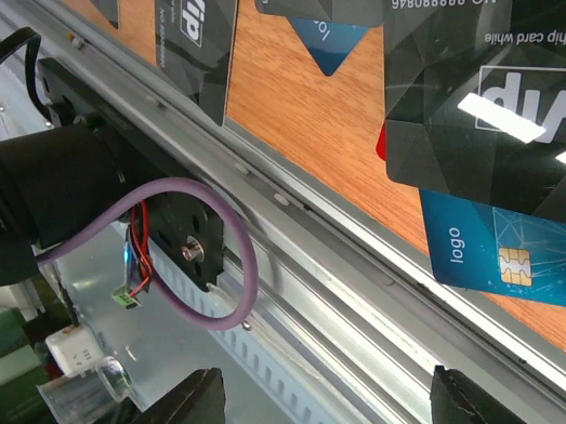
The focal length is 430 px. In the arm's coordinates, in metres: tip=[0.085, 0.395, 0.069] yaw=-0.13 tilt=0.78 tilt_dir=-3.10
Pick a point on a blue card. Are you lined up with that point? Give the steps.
Blue card: at (485, 249)
Going straight down, the gripper lands at: (460, 278)
Error right in the image ≈ 0.005 m
Error up in the image ≈ 0.014 m
Image right, in the arm's axes = (cos(yaw), sin(yaw)) = (cos(-0.13), sin(-0.13)) = (0.992, -0.130)
Image up, in the arm's axes = (-sin(yaw), cos(yaw)) = (0.130, 0.992)
Move = error right × image right + error up × image up = 0.005 × (0.992, -0.130) + 0.014 × (0.130, 0.992) = (0.007, 0.013) m
Target = tip + move = (0.085, 0.395) + (0.007, 0.013) = (0.092, 0.408) m
Length of the move = √(0.007² + 0.013²) = 0.015 m
Lined up (within 0.02 m)? 0.015 < 0.02, so yes
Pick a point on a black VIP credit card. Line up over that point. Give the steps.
Black VIP credit card: at (530, 92)
Going straight down, the gripper lands at: (460, 278)
Error right in the image ≈ 0.008 m
Error up in the image ≈ 0.057 m
Image right, in the arm's axes = (cos(yaw), sin(yaw)) = (cos(-0.13), sin(-0.13)) = (0.992, -0.130)
Image up, in the arm's axes = (-sin(yaw), cos(yaw)) = (0.130, 0.992)
Move = error right × image right + error up × image up = 0.008 × (0.992, -0.130) + 0.057 × (0.130, 0.992) = (0.015, 0.056) m
Target = tip + move = (0.085, 0.395) + (0.015, 0.056) = (0.100, 0.451) m
Length of the move = √(0.015² + 0.056²) = 0.058 m
Lined up already (within 0.02 m)? 0.058 ≥ 0.02, so no
